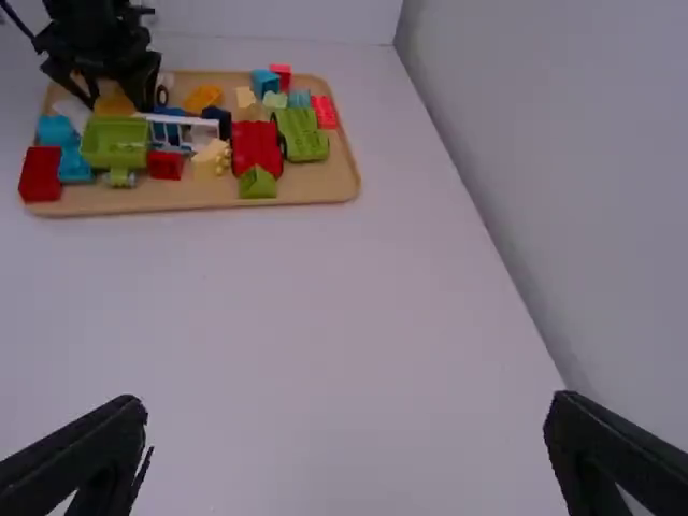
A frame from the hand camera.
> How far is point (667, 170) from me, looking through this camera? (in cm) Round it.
Looks like 34 cm.
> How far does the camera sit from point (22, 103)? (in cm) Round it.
I'd estimate 53 cm.
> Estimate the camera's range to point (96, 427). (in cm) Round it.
8 cm or so.
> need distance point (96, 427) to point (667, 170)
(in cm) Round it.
42 cm or so.
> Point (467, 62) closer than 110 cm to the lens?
Yes
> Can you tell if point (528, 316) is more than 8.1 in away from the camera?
Yes
